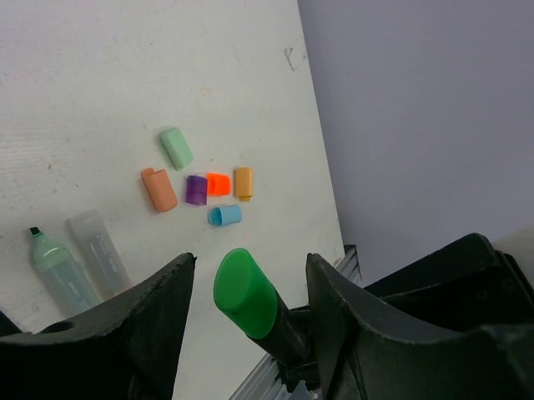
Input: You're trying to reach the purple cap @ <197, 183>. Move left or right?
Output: left
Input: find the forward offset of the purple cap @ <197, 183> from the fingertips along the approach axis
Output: 0.179 m
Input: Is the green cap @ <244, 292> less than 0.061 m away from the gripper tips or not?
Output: yes
